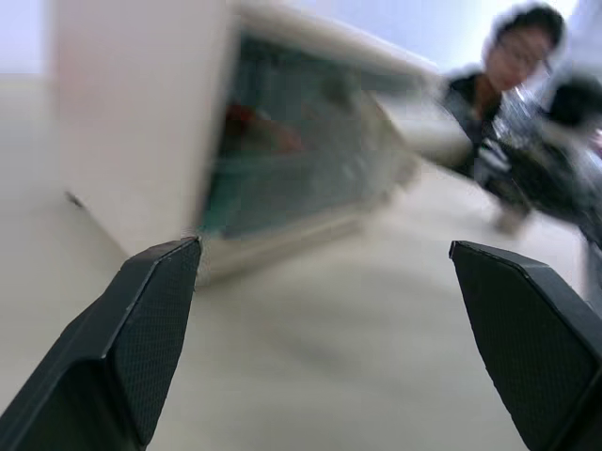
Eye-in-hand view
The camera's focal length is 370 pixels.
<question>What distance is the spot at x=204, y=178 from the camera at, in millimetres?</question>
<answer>201 millimetres</answer>
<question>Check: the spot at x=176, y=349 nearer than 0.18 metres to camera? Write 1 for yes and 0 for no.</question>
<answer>1</answer>
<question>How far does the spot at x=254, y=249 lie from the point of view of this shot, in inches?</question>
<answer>12.2 inches</answer>
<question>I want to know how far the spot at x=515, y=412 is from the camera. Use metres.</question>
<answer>0.072 metres</answer>
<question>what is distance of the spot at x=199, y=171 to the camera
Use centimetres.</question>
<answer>19.4 centimetres</answer>
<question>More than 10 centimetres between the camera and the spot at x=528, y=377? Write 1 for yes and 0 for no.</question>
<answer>0</answer>
